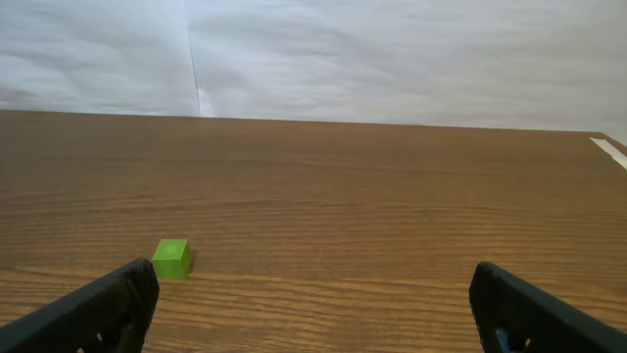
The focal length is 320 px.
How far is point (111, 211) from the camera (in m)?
0.389
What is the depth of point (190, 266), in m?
0.318
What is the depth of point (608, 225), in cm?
39.0
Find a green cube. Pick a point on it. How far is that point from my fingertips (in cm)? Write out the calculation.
Where the fingertips would meet: at (313, 278), depth ≈ 9.9 cm
Green cube: at (172, 255), depth ≈ 30.1 cm
Ahead = object depth − fingertip depth = 30.1 − 9.9 = 20.2 cm
Right of the fingertips ≈ -13.1 cm
Down from the fingertips ≈ 4.0 cm
Total distance = √(ahead² + right² + down²) = √(20.2² + (-13.1)² + 4.0²) = 24.4 cm
